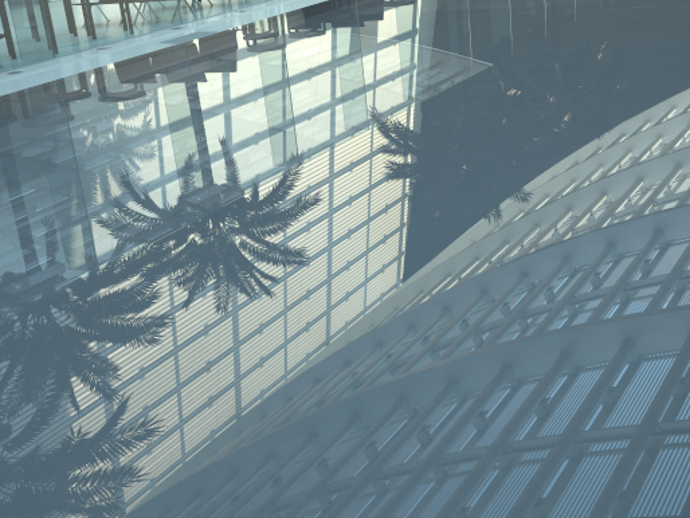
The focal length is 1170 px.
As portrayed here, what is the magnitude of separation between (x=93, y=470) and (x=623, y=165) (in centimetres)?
438

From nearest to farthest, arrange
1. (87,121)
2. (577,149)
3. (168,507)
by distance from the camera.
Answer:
(168,507), (577,149), (87,121)

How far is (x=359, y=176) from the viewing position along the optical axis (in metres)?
7.76

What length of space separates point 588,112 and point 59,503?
242 inches

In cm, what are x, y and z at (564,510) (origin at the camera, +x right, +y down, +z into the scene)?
(66, 75, 341)

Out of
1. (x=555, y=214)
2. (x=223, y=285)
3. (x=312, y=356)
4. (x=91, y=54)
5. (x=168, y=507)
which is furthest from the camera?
(x=91, y=54)

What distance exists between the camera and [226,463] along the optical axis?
3.96 m

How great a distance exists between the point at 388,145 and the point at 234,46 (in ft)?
22.3

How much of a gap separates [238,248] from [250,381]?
74.8 inches

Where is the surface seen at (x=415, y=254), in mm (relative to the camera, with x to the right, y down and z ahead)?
(361, -19, 6016)

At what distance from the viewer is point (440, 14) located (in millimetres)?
15981

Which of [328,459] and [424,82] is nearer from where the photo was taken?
[328,459]

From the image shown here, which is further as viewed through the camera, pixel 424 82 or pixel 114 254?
pixel 424 82

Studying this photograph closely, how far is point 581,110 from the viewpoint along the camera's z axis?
905 cm

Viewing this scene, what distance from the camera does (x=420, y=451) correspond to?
389cm

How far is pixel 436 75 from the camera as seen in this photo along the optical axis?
37.0 feet

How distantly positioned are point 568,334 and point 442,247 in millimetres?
1438

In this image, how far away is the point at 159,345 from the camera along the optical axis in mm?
5142

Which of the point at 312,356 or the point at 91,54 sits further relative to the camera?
the point at 91,54

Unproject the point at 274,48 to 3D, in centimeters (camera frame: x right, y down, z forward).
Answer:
(-81, -242, 1429)

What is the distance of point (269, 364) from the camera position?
15.7ft

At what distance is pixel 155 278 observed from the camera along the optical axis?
6090mm

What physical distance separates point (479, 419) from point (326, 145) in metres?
4.94
